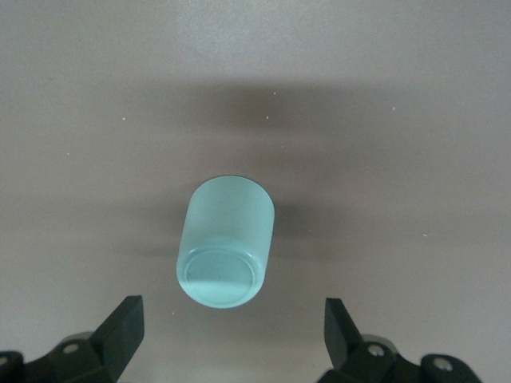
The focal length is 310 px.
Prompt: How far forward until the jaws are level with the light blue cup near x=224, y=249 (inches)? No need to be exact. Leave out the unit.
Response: 1

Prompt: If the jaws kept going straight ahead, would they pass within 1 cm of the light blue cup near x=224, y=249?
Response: nope

